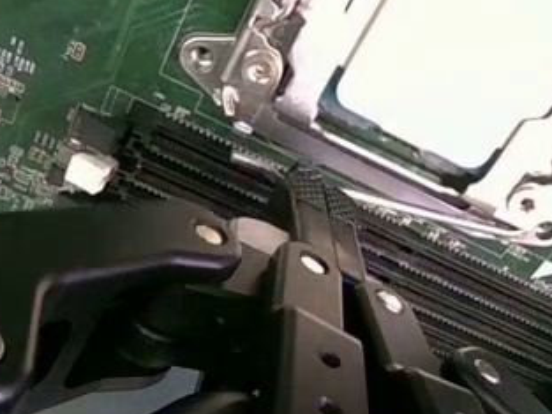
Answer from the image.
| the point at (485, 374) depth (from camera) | 11.6 cm |
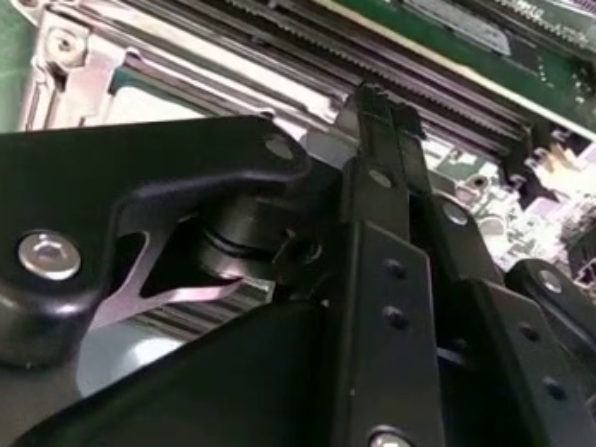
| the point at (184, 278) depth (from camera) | 10.6 cm |
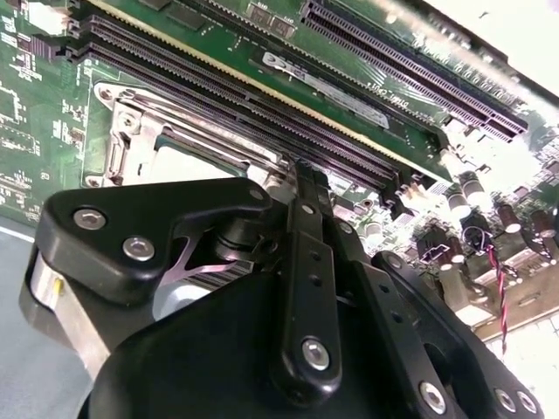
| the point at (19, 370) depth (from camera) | 16.9 cm |
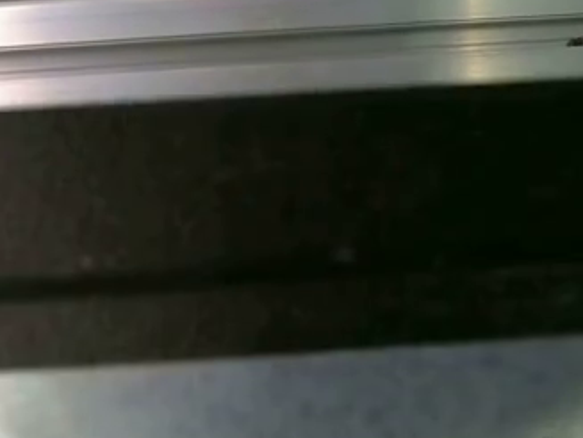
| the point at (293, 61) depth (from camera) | 21.5 cm |
